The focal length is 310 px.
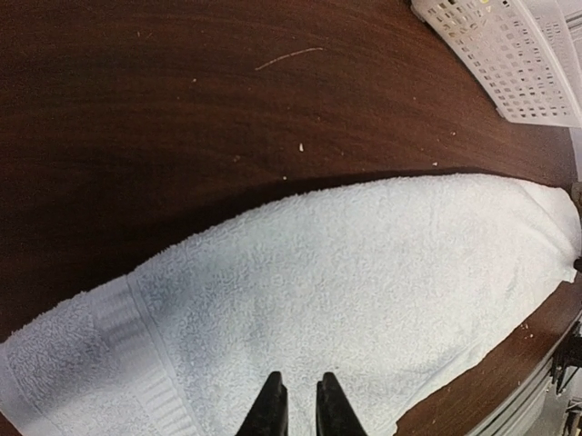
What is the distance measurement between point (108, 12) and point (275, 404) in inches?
7.98

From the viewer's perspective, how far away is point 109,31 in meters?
0.121

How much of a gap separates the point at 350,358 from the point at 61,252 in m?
0.169

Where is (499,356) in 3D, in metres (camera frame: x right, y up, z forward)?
(0.230, -0.148, 0.276)

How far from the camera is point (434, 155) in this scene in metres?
0.226

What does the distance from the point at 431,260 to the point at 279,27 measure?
19.3cm

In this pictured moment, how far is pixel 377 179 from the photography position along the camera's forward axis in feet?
0.642

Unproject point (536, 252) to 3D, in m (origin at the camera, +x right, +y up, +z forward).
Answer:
(0.314, -0.033, 0.318)

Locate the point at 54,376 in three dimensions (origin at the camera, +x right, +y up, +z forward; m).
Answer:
(-0.110, -0.067, 0.096)

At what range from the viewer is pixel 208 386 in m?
0.130

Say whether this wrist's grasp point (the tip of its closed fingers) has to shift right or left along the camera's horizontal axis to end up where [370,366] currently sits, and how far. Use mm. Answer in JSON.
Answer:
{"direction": "right", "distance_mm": 46}

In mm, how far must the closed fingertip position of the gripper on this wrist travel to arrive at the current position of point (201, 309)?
62

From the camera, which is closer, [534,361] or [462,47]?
[462,47]

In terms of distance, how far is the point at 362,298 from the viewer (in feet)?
0.589

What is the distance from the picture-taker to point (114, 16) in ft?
0.400

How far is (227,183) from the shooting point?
15.1cm

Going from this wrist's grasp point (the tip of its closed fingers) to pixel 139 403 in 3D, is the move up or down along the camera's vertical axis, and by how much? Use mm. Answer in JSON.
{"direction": "down", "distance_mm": 29}

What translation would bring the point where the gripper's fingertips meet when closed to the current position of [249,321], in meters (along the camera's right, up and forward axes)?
(-0.025, 0.007, 0.051)

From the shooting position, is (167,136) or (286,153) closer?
(167,136)

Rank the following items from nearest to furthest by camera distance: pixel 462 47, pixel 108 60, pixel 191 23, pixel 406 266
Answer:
pixel 108 60, pixel 191 23, pixel 406 266, pixel 462 47

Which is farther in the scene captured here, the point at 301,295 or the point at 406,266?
the point at 406,266

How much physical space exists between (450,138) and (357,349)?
0.193 meters

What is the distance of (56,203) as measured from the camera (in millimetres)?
112

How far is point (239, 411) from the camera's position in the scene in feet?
0.449

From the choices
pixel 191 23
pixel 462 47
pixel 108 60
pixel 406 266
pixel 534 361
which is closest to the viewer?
pixel 108 60

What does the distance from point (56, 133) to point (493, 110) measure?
0.398m
